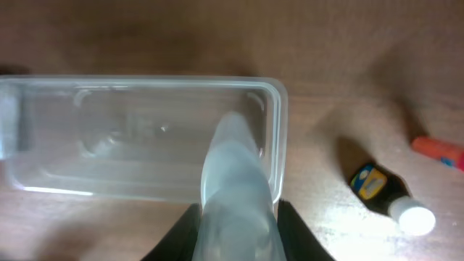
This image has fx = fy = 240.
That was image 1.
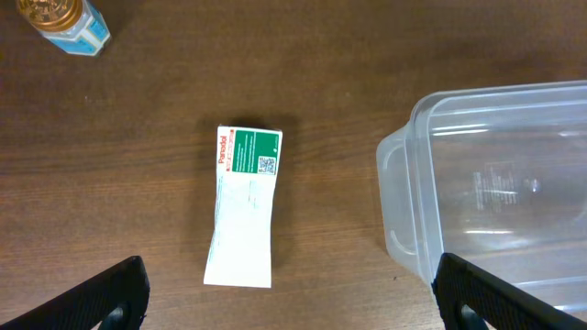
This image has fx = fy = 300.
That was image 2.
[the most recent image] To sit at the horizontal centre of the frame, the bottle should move right.
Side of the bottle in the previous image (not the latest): right.
